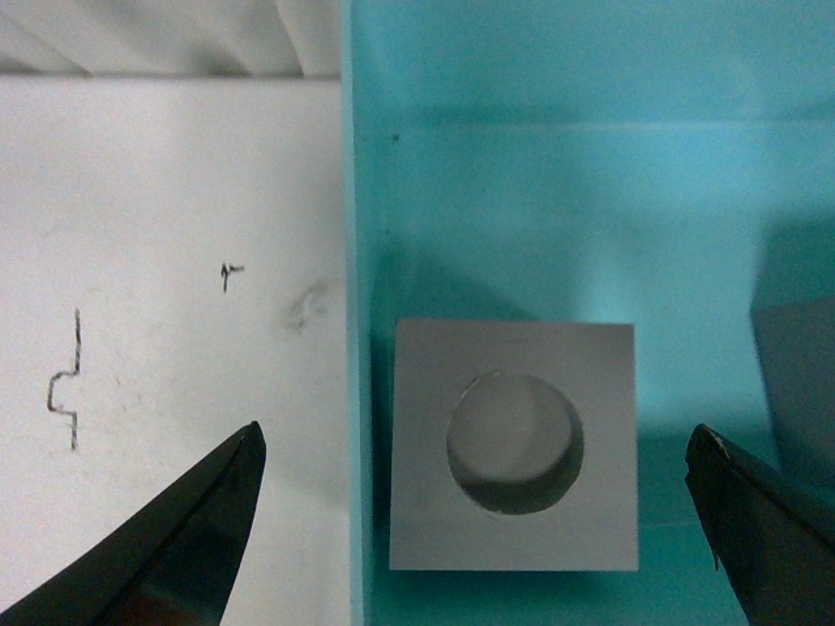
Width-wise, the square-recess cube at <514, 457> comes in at 8.8 cm.
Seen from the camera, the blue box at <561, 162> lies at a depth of 28.1 cm.
